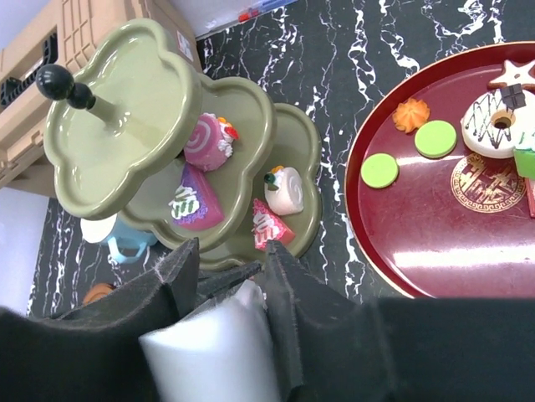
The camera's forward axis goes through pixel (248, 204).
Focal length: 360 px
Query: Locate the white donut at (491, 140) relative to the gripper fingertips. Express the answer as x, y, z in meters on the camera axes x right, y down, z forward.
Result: [0.237, -0.079, 0.191]
